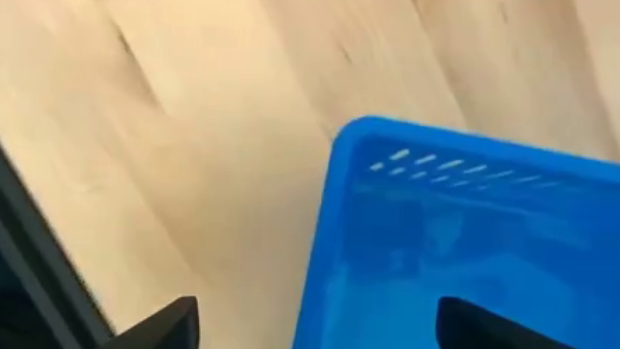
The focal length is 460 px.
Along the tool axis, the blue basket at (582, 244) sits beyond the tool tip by 6 centimeters.
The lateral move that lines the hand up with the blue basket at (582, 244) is 10 centimeters to the right.
